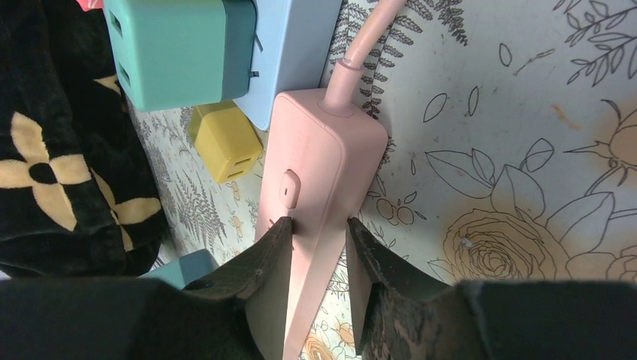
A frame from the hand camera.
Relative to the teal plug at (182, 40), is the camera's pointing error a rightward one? yes
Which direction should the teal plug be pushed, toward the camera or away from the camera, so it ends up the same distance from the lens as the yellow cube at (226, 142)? away from the camera
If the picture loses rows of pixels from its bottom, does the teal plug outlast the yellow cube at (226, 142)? yes
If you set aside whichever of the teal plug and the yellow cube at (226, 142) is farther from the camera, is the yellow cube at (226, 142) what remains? no
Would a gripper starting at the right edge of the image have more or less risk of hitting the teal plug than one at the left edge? less
